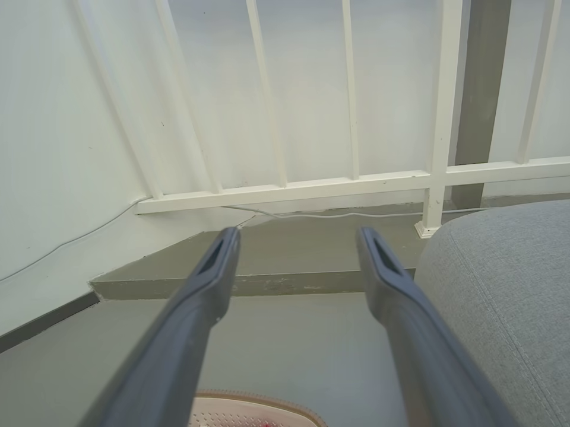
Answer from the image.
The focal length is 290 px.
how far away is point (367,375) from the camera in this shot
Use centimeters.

54.8

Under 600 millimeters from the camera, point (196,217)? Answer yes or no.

no

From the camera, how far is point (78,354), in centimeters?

71.1

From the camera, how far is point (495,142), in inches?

32.1

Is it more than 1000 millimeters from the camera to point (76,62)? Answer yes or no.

no

